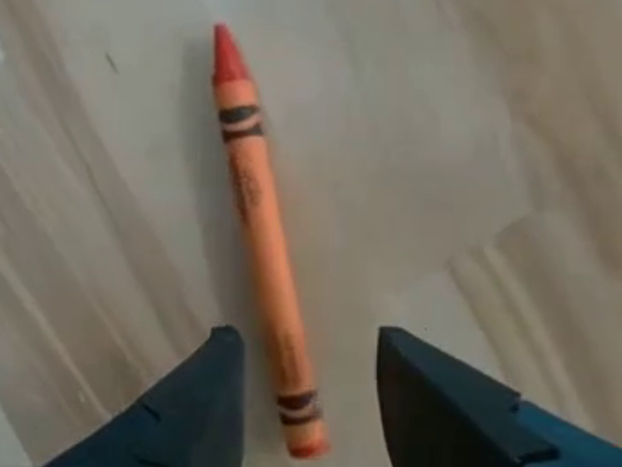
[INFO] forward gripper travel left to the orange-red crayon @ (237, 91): 2.6 centimeters
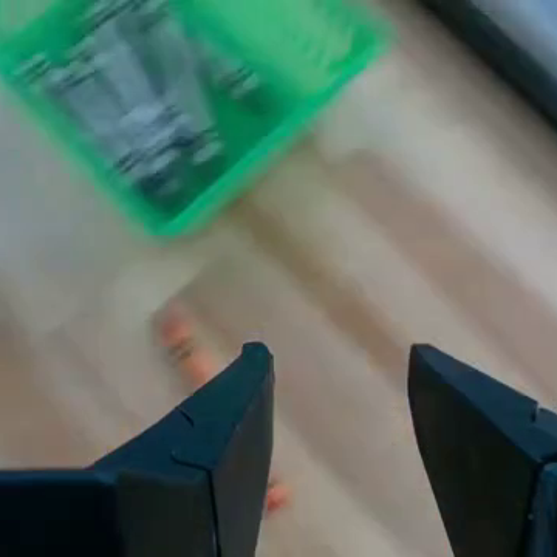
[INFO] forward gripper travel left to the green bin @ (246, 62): 15.7 centimeters
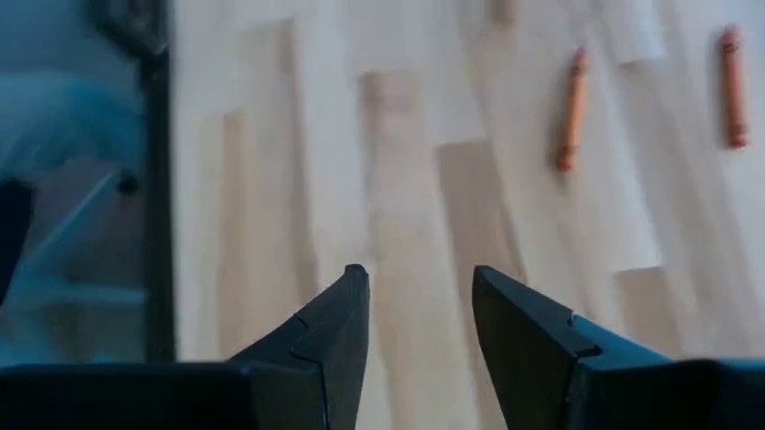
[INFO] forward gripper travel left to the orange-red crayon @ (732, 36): 20.7 centimeters
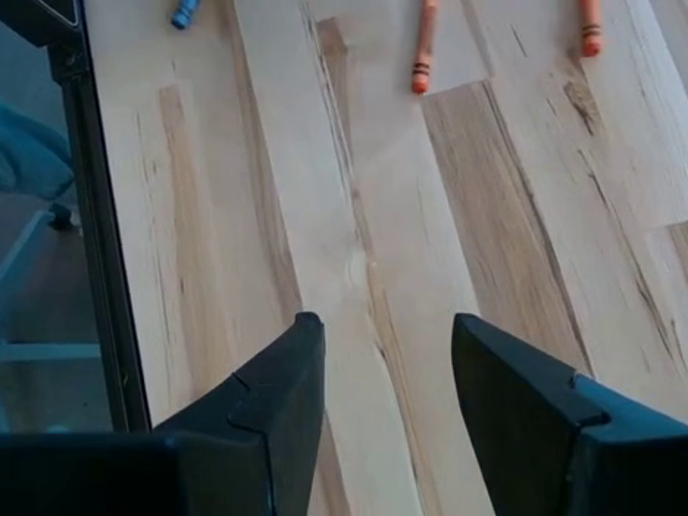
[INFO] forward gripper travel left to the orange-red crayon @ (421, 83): 18.2 centimeters
